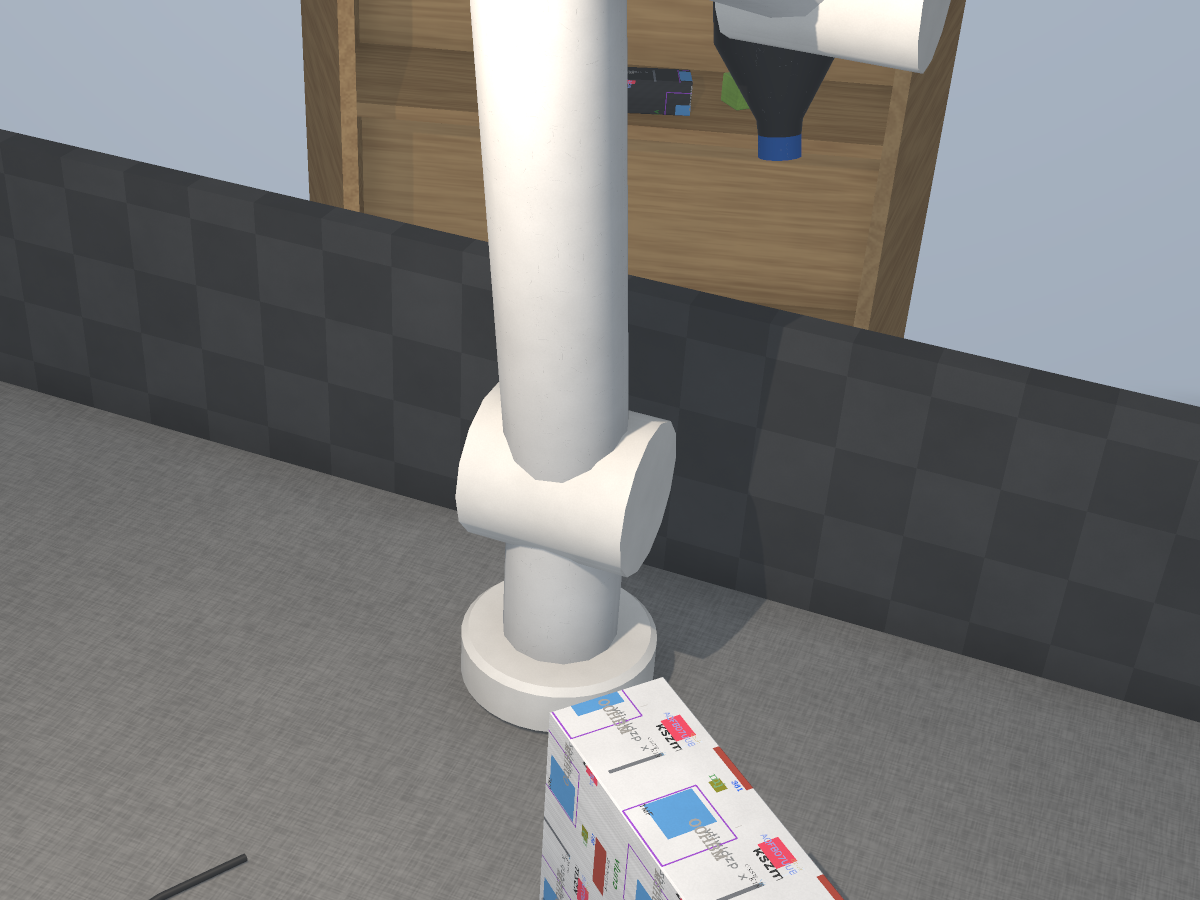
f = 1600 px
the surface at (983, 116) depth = 280 cm
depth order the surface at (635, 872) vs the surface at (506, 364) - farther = the surface at (506, 364)
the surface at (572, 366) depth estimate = 81 cm
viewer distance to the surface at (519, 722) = 93 cm
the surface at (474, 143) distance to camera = 195 cm
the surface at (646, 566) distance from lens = 108 cm
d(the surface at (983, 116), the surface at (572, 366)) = 218 cm
